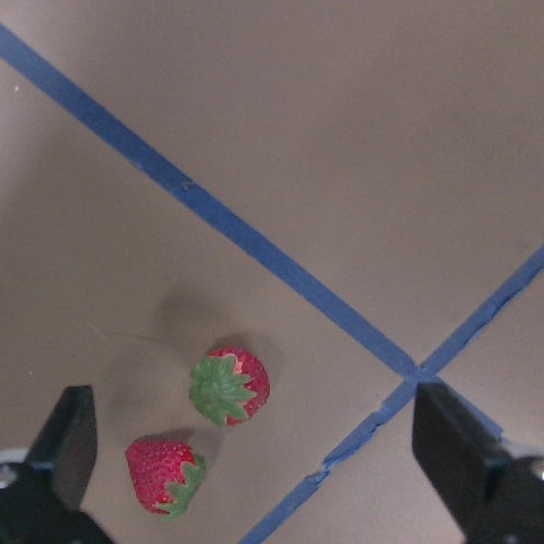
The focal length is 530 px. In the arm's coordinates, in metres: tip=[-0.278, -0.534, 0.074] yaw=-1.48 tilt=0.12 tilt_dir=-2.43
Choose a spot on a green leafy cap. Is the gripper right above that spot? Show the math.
Green leafy cap: pixel (219, 391)
Going straight down, the gripper lands at: (232, 310)
Gap right in the picture: about -0.007 m
Gap up in the picture: about -0.023 m
Picture right, in the arm's axes = (cos(yaw), sin(yaw)) = (cos(-1.48), sin(-1.48)) = (0.091, -0.996)
Picture up, in the arm's axes = (-sin(yaw), cos(yaw)) = (0.996, 0.091)
Move = gap right * picture right + gap up * picture up = -0.007 * (0.091, -0.996) + (-0.023) * (0.996, 0.091) = (-0.024, 0.005) m
New position = tip + move = (-0.278, -0.534) + (-0.024, 0.005) = (-0.302, -0.529) m
Distance to move = sqrt((-0.024)^2 + 0.005^2) = 0.025 m
Lined up (within 0.02 m)? 0.025 >= 0.02, so no
